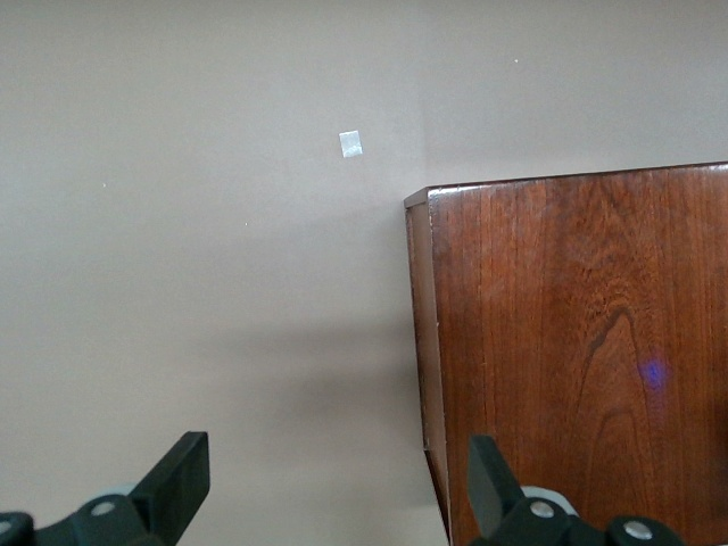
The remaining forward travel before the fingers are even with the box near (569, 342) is 8.1 inches.
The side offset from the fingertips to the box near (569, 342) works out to 7.1 inches right.
